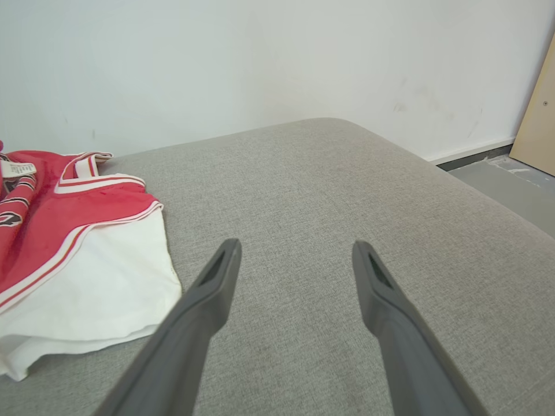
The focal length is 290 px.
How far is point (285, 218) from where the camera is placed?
261mm

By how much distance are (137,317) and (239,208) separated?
0.409 feet

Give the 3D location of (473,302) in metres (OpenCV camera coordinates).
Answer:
(0.137, 0.067, 0.190)

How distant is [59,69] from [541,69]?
1315 millimetres

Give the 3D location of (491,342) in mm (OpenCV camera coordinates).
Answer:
(138, 88, 173)

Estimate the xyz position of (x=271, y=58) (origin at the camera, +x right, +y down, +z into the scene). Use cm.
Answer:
(-1.4, -31.4, 59.9)

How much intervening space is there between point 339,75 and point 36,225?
63.1 cm

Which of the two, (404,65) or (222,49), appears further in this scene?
(404,65)

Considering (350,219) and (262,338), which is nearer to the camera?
(262,338)

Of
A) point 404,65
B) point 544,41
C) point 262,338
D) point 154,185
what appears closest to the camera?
point 262,338

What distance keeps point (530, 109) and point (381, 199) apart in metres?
1.032

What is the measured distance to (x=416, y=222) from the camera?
0.251m

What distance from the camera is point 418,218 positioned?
0.836 ft

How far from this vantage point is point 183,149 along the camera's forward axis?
0.425 meters

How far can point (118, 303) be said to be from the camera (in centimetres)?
19.5

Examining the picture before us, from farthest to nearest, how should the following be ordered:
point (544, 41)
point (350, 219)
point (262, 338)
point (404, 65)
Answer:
1. point (544, 41)
2. point (404, 65)
3. point (350, 219)
4. point (262, 338)

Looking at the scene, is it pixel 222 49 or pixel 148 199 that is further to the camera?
pixel 222 49

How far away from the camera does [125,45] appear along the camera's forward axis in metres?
0.515

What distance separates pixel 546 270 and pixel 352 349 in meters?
0.179

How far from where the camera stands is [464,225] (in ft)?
0.811

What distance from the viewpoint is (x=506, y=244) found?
0.754 ft

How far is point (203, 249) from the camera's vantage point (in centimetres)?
23.6

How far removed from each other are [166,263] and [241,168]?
16.0cm
